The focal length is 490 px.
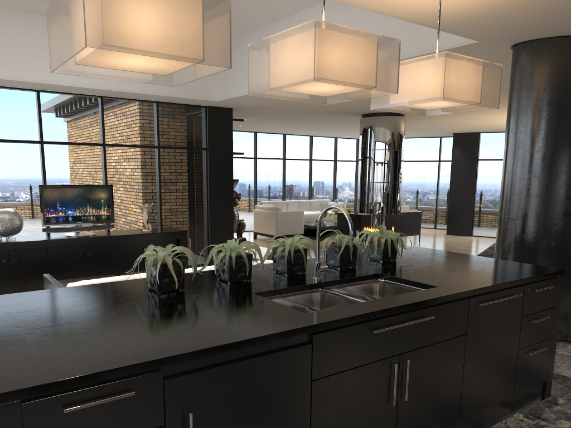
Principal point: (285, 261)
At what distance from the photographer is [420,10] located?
10.9 feet

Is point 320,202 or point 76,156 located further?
point 320,202

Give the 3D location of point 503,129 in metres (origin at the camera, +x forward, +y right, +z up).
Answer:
(11.99, 5.30, 3.21)

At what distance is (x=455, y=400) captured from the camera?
8.45 ft

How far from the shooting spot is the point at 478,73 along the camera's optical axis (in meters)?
2.81

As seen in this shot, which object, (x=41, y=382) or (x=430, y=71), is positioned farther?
(x=430, y=71)

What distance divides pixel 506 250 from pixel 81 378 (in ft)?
12.9

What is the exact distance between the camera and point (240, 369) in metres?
1.73

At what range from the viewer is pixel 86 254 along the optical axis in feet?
22.6

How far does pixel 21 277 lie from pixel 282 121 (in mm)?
6355

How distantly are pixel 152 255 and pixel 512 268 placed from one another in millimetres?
2183

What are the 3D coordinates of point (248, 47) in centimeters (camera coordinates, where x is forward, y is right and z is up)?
(253, -19, 110)

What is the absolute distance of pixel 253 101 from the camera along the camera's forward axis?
7660 mm

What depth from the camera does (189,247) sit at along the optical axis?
8.55m

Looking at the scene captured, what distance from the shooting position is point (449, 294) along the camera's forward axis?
2.41 m

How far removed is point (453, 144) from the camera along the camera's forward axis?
43.2ft

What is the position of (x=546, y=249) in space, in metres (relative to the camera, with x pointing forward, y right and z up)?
(4.19, 2.22, 0.10)

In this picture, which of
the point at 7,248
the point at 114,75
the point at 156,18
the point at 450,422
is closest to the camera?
the point at 156,18

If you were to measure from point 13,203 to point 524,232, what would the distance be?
6.45 meters

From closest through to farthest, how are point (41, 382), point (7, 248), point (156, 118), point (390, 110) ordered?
point (41, 382) < point (390, 110) < point (7, 248) < point (156, 118)

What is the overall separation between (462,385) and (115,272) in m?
5.71

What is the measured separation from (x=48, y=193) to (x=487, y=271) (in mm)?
5850
